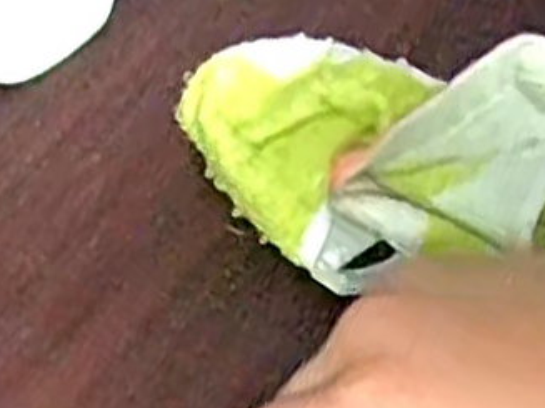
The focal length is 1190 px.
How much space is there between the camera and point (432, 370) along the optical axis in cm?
25.9

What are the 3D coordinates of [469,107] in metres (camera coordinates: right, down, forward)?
(0.069, -0.034, 0.417)

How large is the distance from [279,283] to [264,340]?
0.025 meters

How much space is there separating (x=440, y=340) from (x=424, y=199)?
0.475ft

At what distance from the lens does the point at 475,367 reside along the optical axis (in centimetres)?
25.9

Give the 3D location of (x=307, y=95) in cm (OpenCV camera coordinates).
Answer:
(1.2, -3.7, 40.8)

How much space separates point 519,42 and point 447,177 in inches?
2.53

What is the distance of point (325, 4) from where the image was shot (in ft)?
1.675

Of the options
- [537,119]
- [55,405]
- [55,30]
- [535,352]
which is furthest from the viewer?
[55,30]

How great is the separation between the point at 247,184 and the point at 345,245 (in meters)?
0.043

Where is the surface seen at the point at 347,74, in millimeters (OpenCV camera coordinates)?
(26, -45, 408)

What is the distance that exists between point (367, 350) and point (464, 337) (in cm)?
2.2

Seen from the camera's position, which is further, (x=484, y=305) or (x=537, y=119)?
(x=537, y=119)

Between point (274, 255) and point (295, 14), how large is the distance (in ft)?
0.514

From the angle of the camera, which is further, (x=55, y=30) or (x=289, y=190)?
(x=55, y=30)

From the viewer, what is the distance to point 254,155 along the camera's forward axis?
404 millimetres

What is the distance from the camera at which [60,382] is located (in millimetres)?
377

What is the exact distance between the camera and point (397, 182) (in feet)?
1.331

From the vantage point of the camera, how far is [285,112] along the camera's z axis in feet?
1.345

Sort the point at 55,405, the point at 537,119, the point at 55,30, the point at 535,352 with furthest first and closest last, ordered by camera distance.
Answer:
the point at 55,30
the point at 537,119
the point at 55,405
the point at 535,352

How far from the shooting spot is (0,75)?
47.5cm

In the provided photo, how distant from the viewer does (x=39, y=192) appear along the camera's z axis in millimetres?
439
